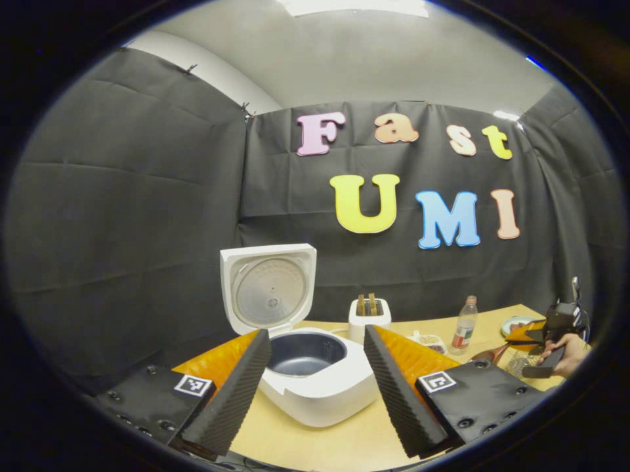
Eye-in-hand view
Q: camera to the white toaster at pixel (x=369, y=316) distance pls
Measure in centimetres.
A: 61.0 centimeters
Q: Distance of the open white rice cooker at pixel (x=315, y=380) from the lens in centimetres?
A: 28.9 centimeters
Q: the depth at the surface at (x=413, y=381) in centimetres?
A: 6.7 centimeters
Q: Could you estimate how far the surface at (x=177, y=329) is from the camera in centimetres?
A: 67.0 centimeters
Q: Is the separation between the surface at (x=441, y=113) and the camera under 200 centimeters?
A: yes
